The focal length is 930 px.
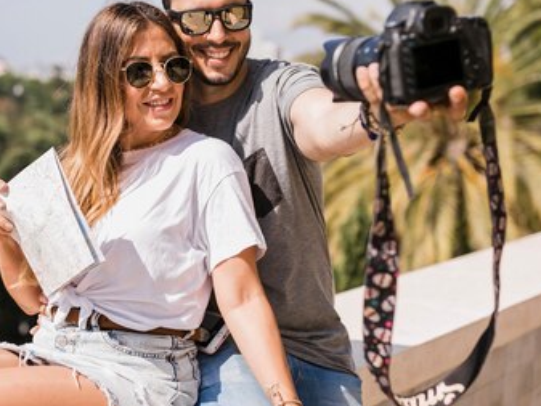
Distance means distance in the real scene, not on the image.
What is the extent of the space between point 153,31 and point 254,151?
0.36 m

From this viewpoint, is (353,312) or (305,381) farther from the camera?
(353,312)

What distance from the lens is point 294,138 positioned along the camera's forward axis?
7.03ft

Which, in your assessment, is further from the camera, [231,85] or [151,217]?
[231,85]

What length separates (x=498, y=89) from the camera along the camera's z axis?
435 inches

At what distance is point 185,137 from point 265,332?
1.66 ft

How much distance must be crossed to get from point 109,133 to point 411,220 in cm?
895

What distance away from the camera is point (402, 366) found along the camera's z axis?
2698mm

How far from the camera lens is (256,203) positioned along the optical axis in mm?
2180

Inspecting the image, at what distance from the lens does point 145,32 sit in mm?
2088

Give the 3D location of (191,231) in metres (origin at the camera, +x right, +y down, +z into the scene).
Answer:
(-0.17, 0.06, 2.01)

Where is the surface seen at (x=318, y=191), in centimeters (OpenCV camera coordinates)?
(12, -3, 224)

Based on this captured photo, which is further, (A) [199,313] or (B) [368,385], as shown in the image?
(B) [368,385]

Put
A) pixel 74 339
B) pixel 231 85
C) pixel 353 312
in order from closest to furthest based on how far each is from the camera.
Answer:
pixel 74 339, pixel 231 85, pixel 353 312

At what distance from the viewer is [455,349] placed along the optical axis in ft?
9.83

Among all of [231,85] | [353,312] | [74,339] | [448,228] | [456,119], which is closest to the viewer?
[456,119]

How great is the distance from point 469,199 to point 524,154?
80cm

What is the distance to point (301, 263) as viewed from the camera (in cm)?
218

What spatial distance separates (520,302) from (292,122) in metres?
1.48

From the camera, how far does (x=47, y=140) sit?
58333mm

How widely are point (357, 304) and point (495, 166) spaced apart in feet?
5.56

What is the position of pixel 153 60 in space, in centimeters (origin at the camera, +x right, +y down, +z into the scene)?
(-26, -32, 209)

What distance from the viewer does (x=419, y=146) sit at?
35.3 ft
